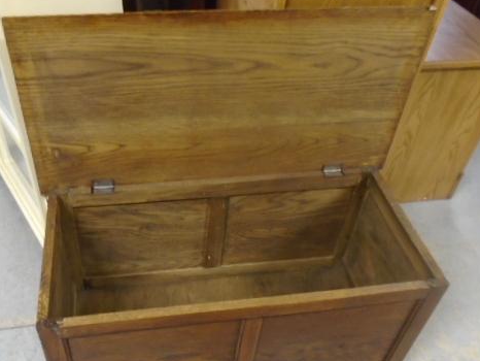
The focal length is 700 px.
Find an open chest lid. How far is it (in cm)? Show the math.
Position in the image: (213, 91)
Opposite edges: (22, 103), (414, 75)
Apparent size = √((414 - 22)² + (103 - 75)²) = 393 px
True size ≈ 91.0 cm
Distance from the camera = focal length × true size / apparent size = 700 × 91.0 / 393 = 162.1 cm
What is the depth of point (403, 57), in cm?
164.1
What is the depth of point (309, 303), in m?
1.526
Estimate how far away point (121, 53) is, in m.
1.533
